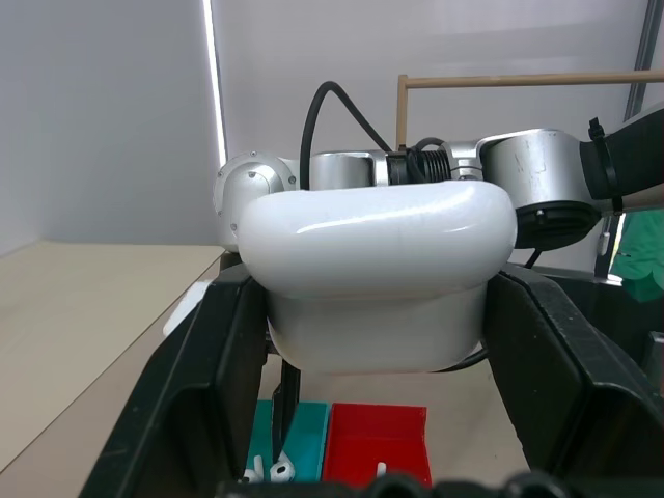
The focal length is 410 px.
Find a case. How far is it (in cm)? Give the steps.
Pixel: (375, 260)
Edge pixels: (264, 287), (497, 273)
Size in the image = sqrt((497 - 264)^2 + (287 - 273)^2) = 233 px
Actual size: about 4.5 cm
Distance from the camera = focal length * actual size / size in the image = 410 * 4.5 / 233 = 7.9 cm
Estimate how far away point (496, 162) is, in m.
0.273
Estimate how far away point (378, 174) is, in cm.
26.8
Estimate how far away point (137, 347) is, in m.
0.432
